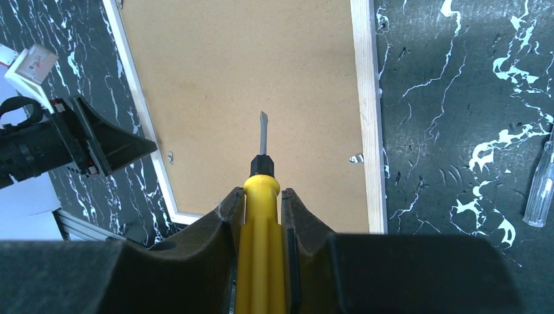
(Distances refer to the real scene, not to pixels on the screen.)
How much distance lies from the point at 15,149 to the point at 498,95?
1.528ft

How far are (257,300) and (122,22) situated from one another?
16.53 inches

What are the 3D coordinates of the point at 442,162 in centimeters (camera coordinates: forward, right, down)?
(25.7, 15.1, 0.2)

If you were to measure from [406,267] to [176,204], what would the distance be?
0.46 meters

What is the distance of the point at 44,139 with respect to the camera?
31.7 cm

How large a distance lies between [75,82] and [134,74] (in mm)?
189

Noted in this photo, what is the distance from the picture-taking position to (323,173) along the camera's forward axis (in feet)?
1.01

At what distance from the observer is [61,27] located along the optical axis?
1.514 feet

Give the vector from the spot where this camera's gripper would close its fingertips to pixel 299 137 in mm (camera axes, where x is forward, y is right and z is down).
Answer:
(159, 32, -42)

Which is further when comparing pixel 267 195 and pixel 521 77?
pixel 521 77

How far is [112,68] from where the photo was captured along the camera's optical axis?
437 mm

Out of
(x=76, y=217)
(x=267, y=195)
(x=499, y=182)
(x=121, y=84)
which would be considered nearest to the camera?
(x=267, y=195)

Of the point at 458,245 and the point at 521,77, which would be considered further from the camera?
the point at 521,77

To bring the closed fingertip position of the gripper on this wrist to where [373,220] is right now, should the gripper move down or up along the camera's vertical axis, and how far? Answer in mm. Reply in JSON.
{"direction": "down", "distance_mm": 45}

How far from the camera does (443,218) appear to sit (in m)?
0.27

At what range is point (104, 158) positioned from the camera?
0.35 meters

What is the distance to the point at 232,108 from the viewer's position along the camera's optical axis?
1.109 feet

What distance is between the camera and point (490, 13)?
20.7 cm

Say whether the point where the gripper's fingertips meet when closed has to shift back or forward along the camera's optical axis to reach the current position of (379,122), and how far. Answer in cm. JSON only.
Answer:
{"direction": "forward", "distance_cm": 12.0}

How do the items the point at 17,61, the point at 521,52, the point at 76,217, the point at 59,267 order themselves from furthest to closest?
the point at 76,217
the point at 17,61
the point at 521,52
the point at 59,267

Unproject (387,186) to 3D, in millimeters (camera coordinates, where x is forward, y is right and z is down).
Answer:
(291, 113, 28)

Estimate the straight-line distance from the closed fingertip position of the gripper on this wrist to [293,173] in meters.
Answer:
0.18

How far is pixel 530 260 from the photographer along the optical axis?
25.0 centimetres

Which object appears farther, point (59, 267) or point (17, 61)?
point (17, 61)

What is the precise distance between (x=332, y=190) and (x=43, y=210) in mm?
776

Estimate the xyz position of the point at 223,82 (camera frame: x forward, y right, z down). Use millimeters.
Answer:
(331, -63, -90)

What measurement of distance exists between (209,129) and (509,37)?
0.31 m
